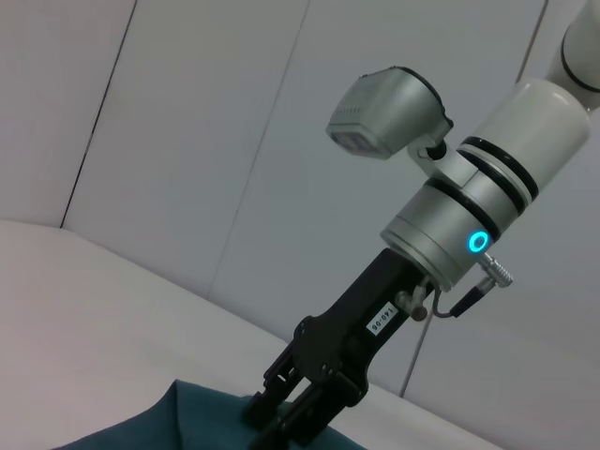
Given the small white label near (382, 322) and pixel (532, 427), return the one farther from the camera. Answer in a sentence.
My answer is pixel (532, 427).
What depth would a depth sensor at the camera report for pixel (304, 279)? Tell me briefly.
Close to 97.0 centimeters.
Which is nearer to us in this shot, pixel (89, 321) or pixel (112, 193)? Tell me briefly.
Closer: pixel (89, 321)
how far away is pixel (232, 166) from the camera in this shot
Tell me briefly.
105.9 centimeters.
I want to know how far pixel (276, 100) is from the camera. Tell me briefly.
Estimated at 103.3 centimeters.
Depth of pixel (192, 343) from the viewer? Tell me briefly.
Close to 75.5 centimeters.
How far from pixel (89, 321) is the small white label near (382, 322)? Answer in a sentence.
It's about 42.6 centimeters.
